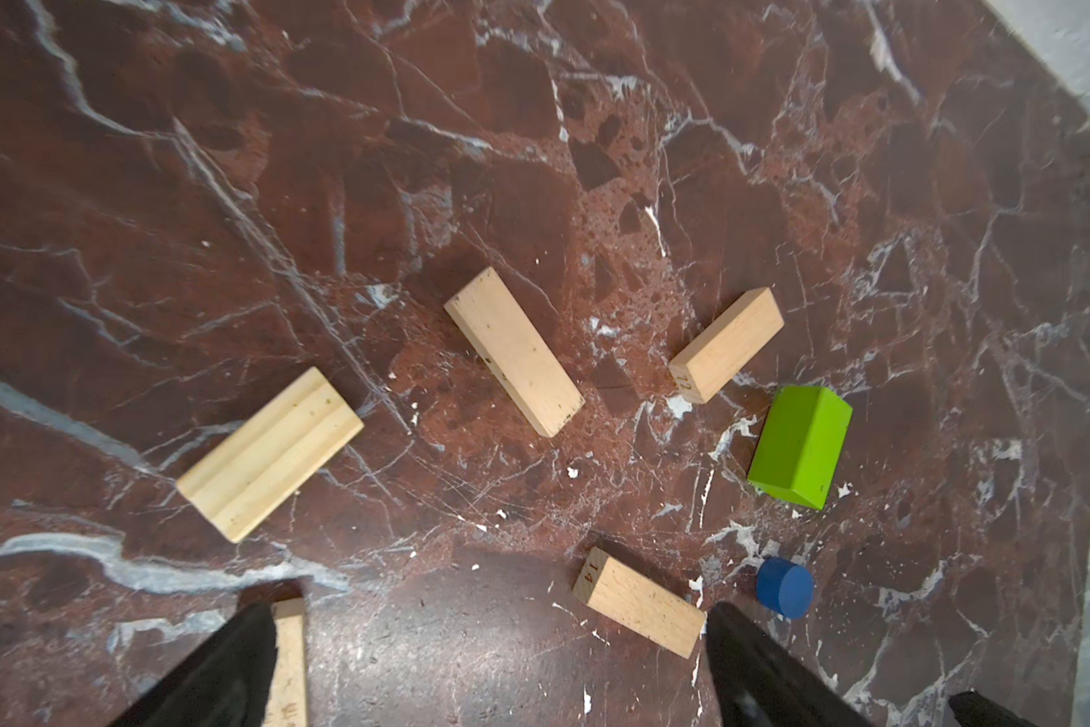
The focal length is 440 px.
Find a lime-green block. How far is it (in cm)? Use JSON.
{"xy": [809, 414], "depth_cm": 25.2}
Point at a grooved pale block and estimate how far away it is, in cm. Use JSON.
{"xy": [611, 587], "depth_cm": 21.6}
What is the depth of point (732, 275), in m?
0.263
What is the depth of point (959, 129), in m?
0.350
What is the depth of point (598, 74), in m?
0.227
